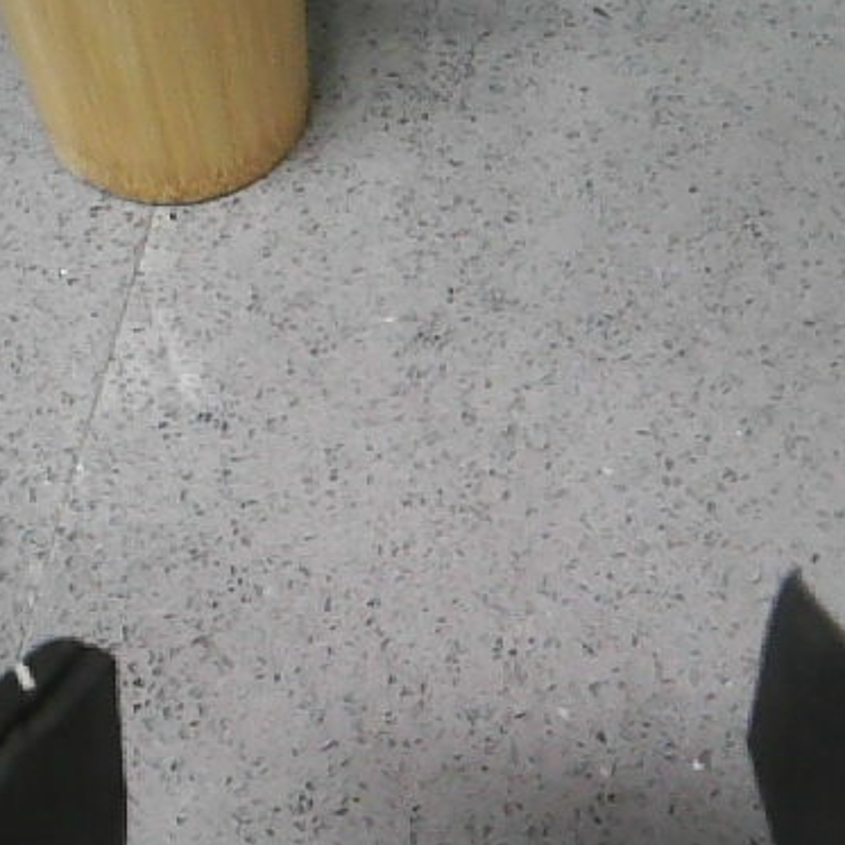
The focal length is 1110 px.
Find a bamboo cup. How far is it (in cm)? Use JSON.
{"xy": [152, 5], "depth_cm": 26.0}
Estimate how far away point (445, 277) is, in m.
0.313
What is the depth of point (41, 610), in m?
0.268
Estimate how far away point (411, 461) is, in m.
0.287
